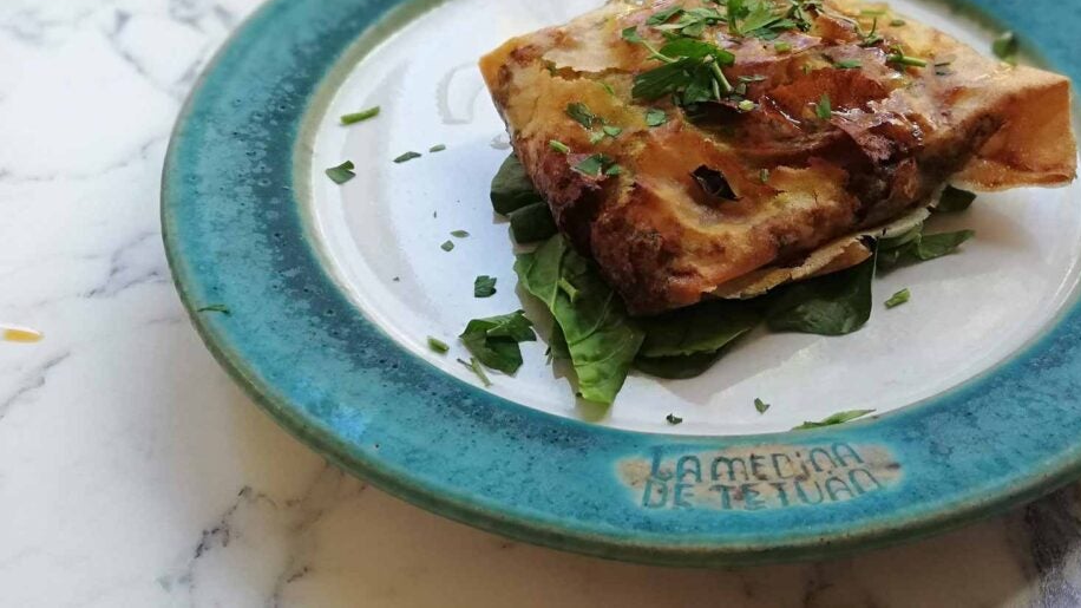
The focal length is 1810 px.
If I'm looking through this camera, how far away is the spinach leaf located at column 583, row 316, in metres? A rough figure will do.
The spinach leaf located at column 583, row 316 appears at a camera distance of 0.42 m.
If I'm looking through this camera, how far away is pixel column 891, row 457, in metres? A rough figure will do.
Pixel column 891, row 457 appears at a camera distance of 0.38 m.
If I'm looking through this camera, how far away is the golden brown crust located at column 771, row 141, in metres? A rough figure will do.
The golden brown crust located at column 771, row 141 appears at a camera distance of 0.43 m.
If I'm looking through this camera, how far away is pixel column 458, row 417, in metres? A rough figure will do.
Pixel column 458, row 417 appears at a camera distance of 0.38 m.
